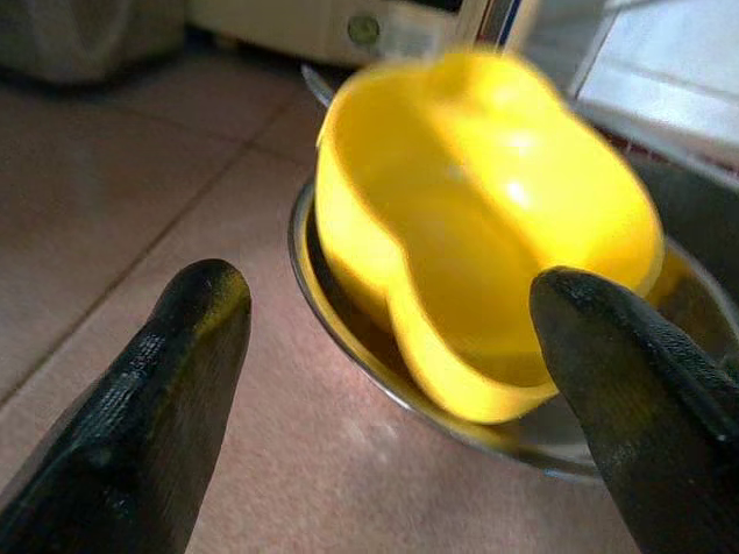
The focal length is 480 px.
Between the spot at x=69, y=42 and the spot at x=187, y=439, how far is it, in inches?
8.9 inches
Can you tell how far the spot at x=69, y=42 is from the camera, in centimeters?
21.4 centimeters
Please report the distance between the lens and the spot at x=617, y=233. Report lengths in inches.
6.2 inches
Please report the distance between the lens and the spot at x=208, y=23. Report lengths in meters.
0.294 meters
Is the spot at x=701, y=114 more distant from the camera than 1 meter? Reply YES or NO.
NO
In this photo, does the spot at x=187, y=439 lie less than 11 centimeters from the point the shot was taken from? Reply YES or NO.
YES
